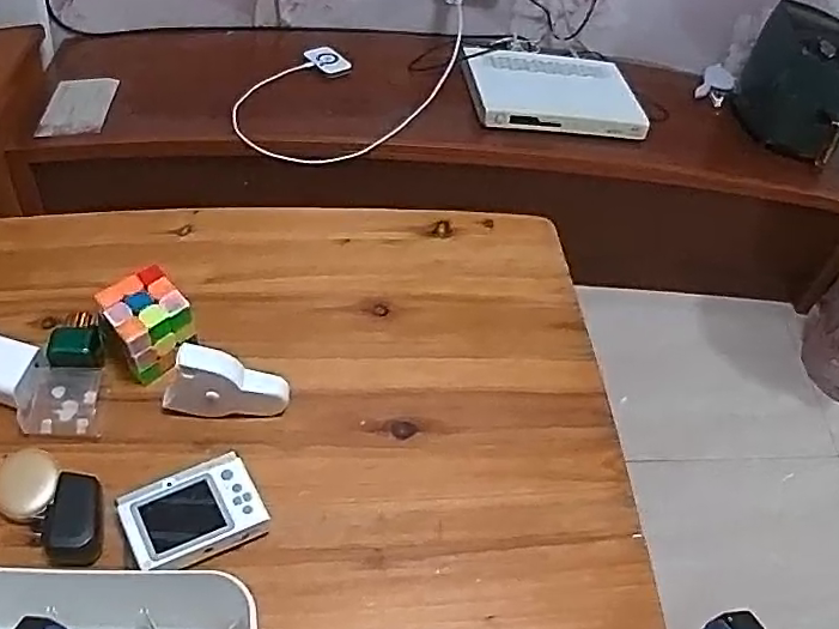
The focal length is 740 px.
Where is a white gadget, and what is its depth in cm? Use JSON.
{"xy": [201, 510], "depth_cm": 44.7}
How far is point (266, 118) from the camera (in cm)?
117.8
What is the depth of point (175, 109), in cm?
117.4
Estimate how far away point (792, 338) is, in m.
1.523
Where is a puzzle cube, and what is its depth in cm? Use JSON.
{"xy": [141, 310], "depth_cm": 49.3}
